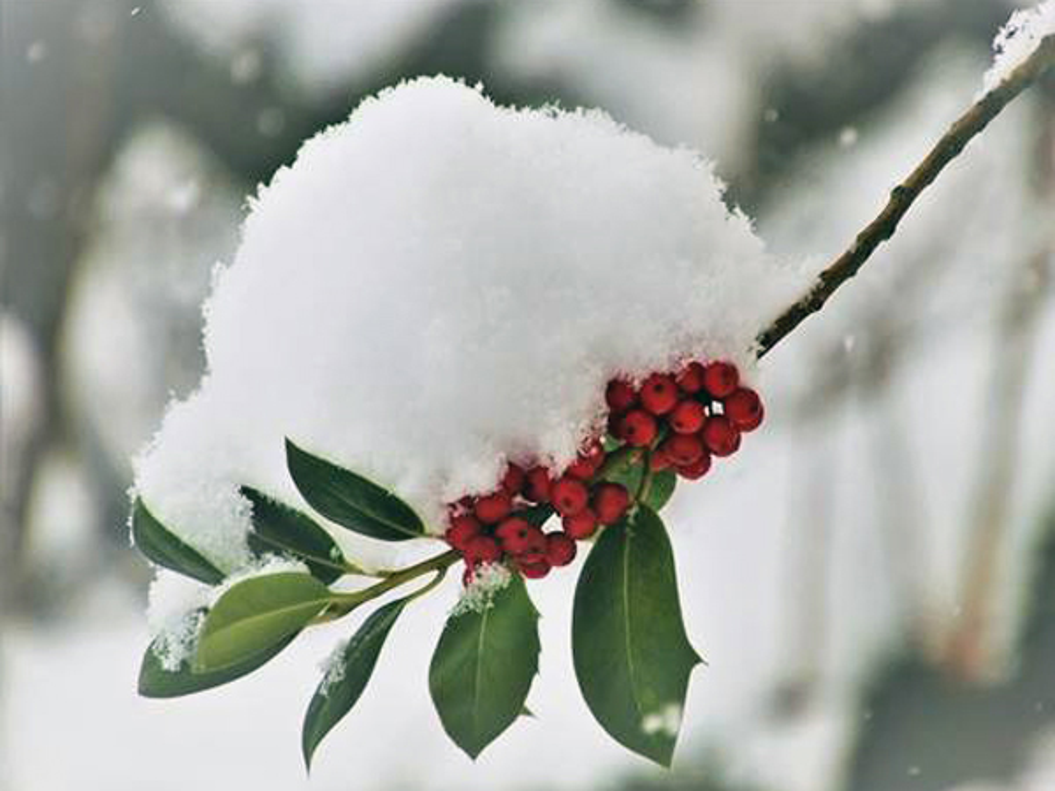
Query: Find the depth of the holly sprig.
Result: The distance between the lens and the holly sprig is 45.3 centimeters.
Query: What's the depth of the green leaf located at <633, 637> in this frame?
Result: The green leaf located at <633, 637> has a depth from the camera of 44.5 centimeters.
Query: What's the straight distance from the berry cluster located at <582, 486> over to the green leaf located at <633, 637>?
Result: The distance from the berry cluster located at <582, 486> to the green leaf located at <633, 637> is 4.0 centimeters.
Query: Please give distance of the snow-covered branch located at <913, 192> from the holly sprig located at <470, 642>.
Result: The actual distance between the snow-covered branch located at <913, 192> and the holly sprig located at <470, 642> is close to 14.2 centimeters.
Query: What is the depth value of the clump of snow located at <452, 304>?
Result: The estimated depth of the clump of snow located at <452, 304> from the camera is 44.6 centimeters.
Query: From where this photo was taken, how far away is the snow-covered branch located at <913, 192>?
Result: The z-distance from the camera to the snow-covered branch located at <913, 192> is 44.1 centimeters.
